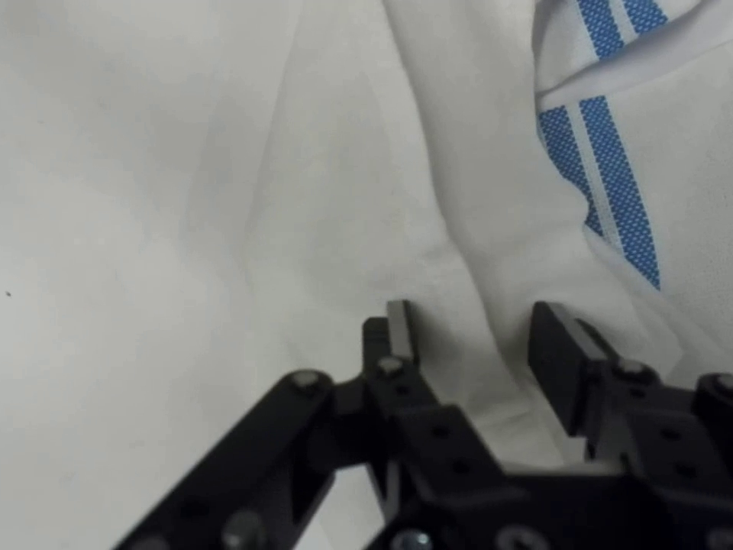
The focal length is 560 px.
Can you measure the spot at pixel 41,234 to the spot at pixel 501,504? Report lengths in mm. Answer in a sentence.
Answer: distance from the spot at pixel 41,234 to the spot at pixel 501,504 is roughly 268 mm
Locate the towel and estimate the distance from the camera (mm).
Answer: 351,192, 171 mm
